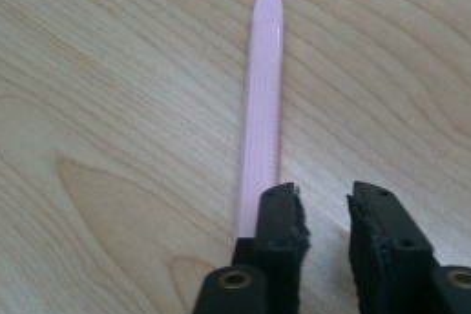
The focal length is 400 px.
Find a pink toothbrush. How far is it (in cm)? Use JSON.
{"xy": [260, 176], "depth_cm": 13.2}
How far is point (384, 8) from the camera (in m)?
0.157
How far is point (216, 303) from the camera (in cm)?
6.3
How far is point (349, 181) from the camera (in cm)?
13.2
